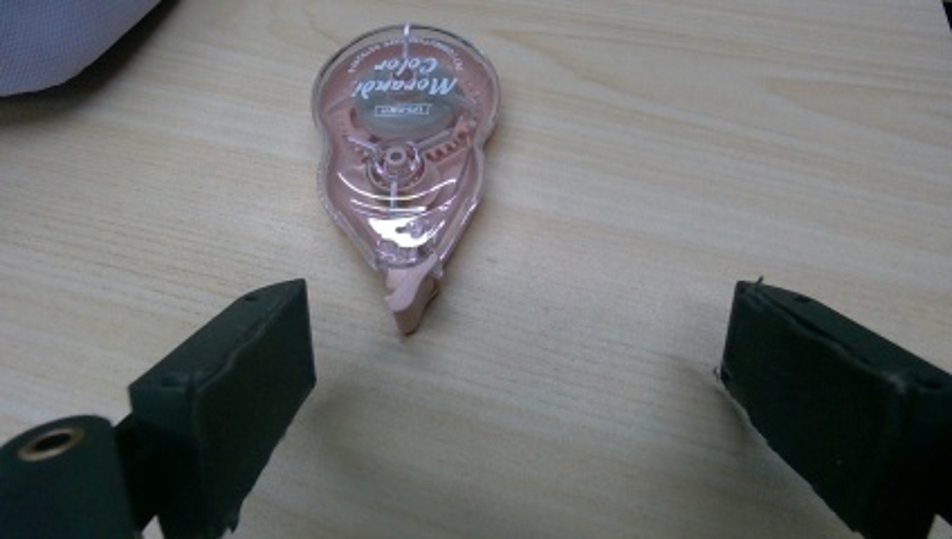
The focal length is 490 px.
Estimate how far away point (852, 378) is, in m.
0.061
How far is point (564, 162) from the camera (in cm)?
13.5
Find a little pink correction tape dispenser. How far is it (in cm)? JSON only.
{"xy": [405, 99], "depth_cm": 12.6}
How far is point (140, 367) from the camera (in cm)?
10.8
